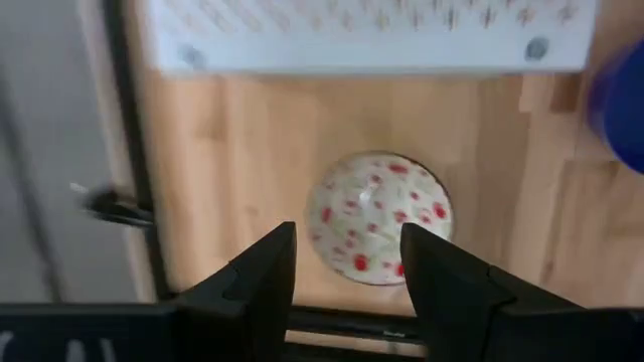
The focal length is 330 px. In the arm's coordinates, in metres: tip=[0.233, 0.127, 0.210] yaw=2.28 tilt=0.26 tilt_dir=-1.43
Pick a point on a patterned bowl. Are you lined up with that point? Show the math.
Patterned bowl: pixel (378, 192)
Spot straight below the gripper: (384, 159)
Error right in the image ≈ -0.005 m
Error up in the image ≈ -0.032 m
Image right, in the arm's axes = (cos(yaw), sin(yaw)) = (cos(2.28), sin(2.28)) = (-0.651, 0.759)
Image up, in the arm's axes = (-sin(yaw), cos(yaw)) = (-0.759, -0.651)
Move = error right × image right + error up × image up = -0.005 × (-0.651, 0.759) + (-0.032) × (-0.759, -0.651) = (0.028, 0.017) m
New position = tip + move = (0.233, 0.127) + (0.028, 0.017) = (0.261, 0.144) m
Distance to move = √(0.028² + 0.017²) = 0.033 m
Lined up (within 0.02 m)? 0.033 ≥ 0.02, so no
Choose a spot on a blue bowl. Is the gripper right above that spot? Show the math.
Blue bowl: pixel (622, 80)
Spot straight below the gripper: (384, 159)
Error right in the image ≈ 0.175 m
Error up in the image ≈ 0.066 m
Image right, in the arm's axes = (cos(yaw), sin(yaw)) = (cos(2.28), sin(2.28)) = (-0.651, 0.759)
Image up, in the arm's axes = (-sin(yaw), cos(yaw)) = (-0.759, -0.651)
Move = error right × image right + error up × image up = 0.175 × (-0.651, 0.759) + 0.066 × (-0.759, -0.651) = (-0.164, 0.090) m
New position = tip + move = (0.233, 0.127) + (-0.164, 0.090) = (0.069, 0.217) m
Distance to move = √((-0.164)² + 0.090²) = 0.187 m
Lined up (within 0.02 m)? 0.187 ≥ 0.02, so no
